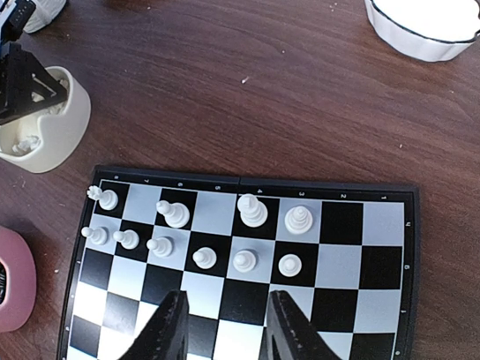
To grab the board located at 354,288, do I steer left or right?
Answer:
right
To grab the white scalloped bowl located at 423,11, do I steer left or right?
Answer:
right
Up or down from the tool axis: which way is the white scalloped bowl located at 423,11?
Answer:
up
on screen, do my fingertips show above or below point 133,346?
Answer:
above
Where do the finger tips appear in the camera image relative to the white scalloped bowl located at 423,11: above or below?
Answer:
below
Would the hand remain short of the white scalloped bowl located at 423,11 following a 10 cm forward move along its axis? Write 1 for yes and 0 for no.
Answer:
1
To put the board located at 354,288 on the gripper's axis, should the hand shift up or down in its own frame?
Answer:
down
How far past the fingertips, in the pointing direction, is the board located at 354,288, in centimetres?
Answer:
6.1 cm
